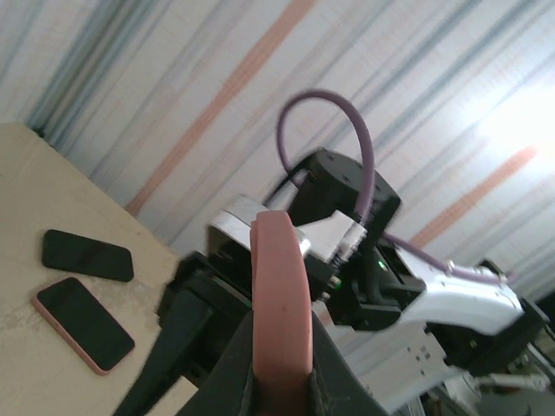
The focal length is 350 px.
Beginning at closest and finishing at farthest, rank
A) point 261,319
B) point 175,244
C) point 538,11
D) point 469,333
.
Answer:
point 261,319 → point 469,333 → point 538,11 → point 175,244

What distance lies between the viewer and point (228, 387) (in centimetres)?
6.2

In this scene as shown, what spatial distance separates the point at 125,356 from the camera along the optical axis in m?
0.50

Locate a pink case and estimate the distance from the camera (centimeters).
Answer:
(85, 322), 48.8 centimeters

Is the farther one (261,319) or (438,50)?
(438,50)

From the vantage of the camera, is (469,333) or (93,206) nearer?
(469,333)

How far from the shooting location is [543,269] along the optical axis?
30.60 inches

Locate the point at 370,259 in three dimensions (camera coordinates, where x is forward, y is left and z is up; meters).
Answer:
(0.265, -0.070, -0.039)

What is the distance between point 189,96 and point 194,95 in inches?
0.47

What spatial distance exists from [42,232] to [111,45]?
397 mm

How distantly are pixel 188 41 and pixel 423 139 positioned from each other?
51.5 centimetres

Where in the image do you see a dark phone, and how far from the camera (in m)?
(88, 255), 0.576 m

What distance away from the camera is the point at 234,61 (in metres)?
0.69

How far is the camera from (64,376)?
0.43 meters

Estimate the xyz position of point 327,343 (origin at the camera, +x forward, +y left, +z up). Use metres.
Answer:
(0.077, -0.011, -0.030)

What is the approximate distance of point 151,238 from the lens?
744 millimetres

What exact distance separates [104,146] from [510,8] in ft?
2.79

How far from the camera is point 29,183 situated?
1.984 feet

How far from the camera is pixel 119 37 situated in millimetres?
687
